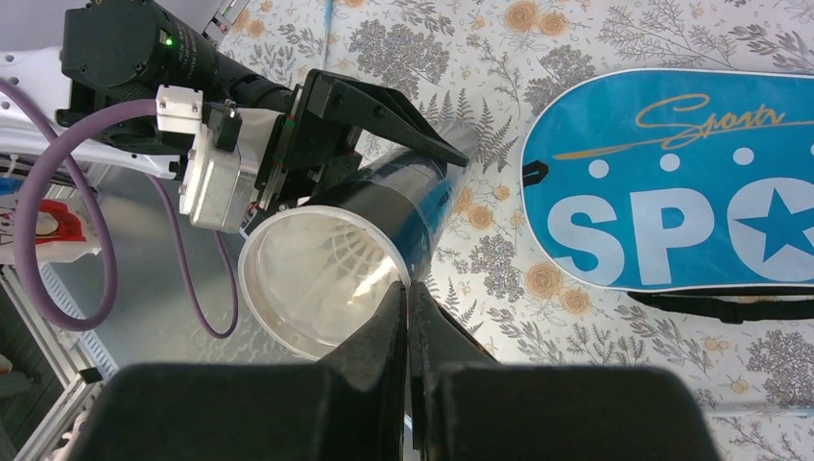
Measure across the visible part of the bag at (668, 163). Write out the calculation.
Physical size ~ 25.7 cm
Edge pixels: (668, 70), (668, 310)
Size in pixels = 310 - 70 = 240 px
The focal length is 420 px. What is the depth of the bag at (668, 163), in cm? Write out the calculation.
Distance from the camera = focal length * physical size / size in pixels = 420 * 25.7 / 240 = 45.0 cm
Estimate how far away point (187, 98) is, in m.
0.189
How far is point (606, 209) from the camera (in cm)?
45.7
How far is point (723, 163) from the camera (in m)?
0.427
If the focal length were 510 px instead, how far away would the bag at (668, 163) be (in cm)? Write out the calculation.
Distance from the camera = focal length * physical size / size in pixels = 510 * 25.7 / 240 = 54.6 cm
